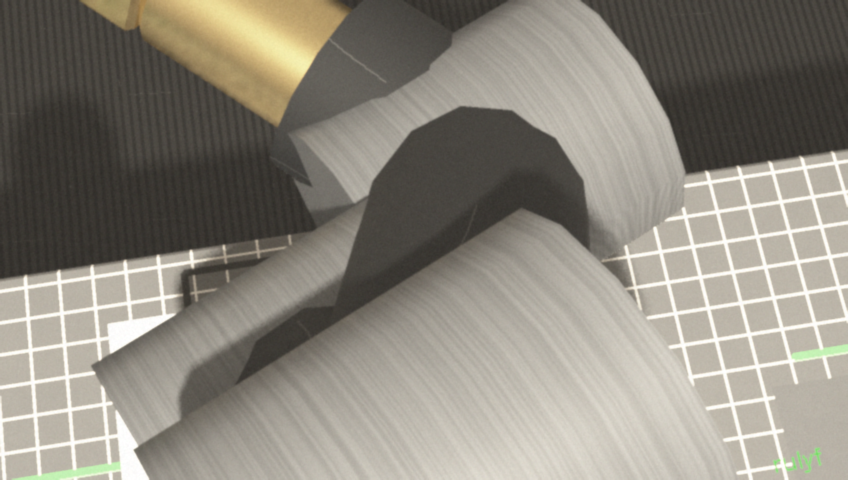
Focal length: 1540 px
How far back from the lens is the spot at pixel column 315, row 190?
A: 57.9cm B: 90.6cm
A: 57.9cm
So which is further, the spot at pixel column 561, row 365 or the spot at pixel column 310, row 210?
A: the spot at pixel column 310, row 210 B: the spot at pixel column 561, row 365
A: the spot at pixel column 310, row 210
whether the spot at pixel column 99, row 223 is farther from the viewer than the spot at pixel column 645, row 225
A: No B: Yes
B: Yes
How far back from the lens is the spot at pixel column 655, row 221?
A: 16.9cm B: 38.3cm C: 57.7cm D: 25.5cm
C: 57.7cm
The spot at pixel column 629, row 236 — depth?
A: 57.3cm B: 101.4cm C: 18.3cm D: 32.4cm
A: 57.3cm
